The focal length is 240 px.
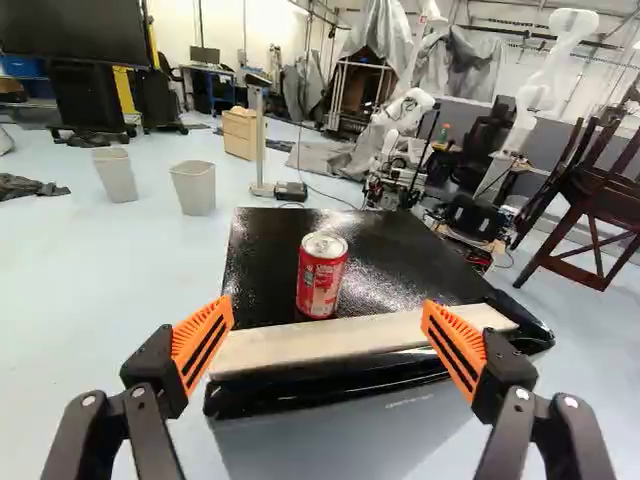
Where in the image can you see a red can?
(320, 285)

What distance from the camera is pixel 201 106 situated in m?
6.021

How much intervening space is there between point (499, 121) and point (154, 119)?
15.759ft

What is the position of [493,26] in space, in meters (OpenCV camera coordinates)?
(4.099, -5.609, 5.840)

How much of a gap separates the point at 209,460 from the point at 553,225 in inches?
153.17

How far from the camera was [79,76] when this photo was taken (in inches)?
104.71

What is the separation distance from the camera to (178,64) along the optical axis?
5394mm

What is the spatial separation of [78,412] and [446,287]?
0.447m

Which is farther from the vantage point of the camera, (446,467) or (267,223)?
(446,467)

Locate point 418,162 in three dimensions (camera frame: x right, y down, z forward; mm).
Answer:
(878, -866, 2383)

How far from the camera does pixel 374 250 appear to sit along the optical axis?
48.5cm

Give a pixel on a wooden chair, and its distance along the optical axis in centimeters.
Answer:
(589, 214), 148.2 centimeters

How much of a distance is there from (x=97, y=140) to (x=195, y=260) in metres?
2.951

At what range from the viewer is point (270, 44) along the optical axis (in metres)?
6.664

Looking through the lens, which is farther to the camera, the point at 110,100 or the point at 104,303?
the point at 110,100

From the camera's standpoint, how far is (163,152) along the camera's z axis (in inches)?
128.38

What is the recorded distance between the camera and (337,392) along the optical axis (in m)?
0.283

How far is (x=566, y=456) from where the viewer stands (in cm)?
8.5

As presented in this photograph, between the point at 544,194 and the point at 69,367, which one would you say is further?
the point at 544,194
